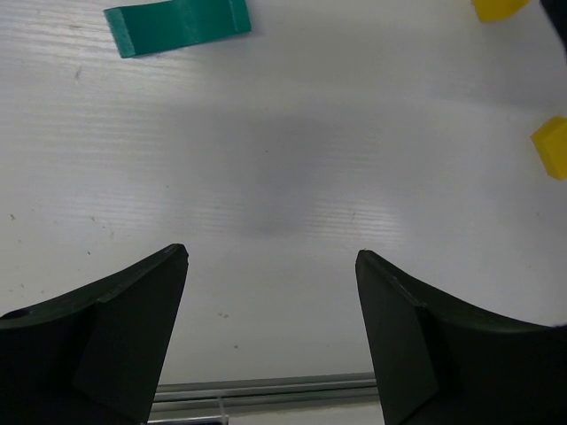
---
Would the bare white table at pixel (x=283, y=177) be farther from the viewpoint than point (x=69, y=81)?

yes

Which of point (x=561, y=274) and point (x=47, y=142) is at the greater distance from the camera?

point (x=561, y=274)

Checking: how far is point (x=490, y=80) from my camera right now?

26.1 centimetres

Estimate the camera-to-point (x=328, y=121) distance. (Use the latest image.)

25.1 centimetres

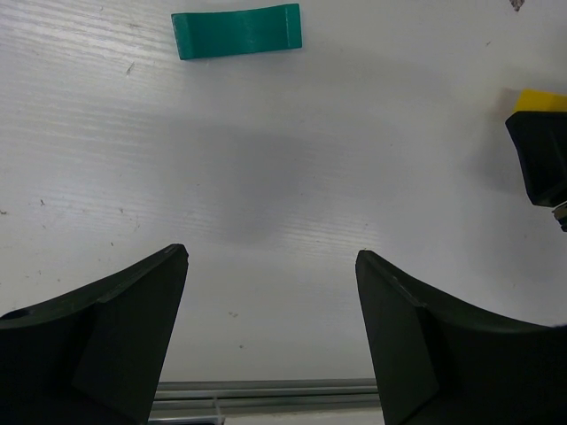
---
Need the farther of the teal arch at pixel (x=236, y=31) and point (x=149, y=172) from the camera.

point (x=149, y=172)

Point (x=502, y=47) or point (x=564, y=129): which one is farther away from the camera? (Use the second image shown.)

point (x=502, y=47)

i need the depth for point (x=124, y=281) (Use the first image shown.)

10.0 centimetres

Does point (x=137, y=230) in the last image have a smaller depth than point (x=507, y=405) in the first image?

no

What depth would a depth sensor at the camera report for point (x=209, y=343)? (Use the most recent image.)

32.2 centimetres

